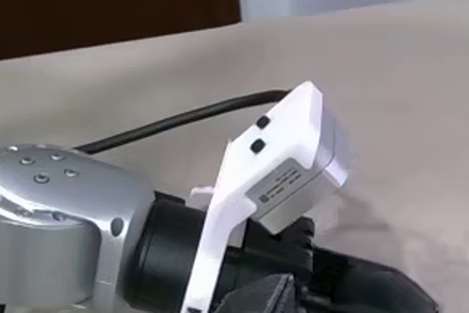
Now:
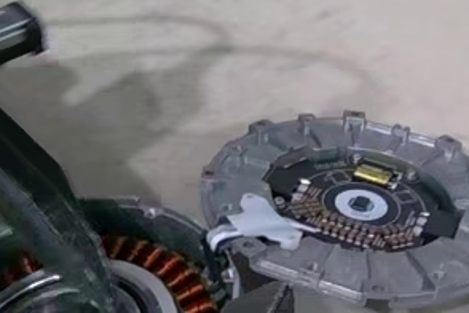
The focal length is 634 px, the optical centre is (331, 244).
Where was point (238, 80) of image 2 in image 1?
out of view
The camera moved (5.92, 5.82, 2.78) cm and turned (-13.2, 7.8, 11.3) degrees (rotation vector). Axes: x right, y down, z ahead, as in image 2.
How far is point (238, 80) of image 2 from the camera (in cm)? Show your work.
In image 1: out of view, so can't triangulate
Depth by eye ≈ 25.8 cm
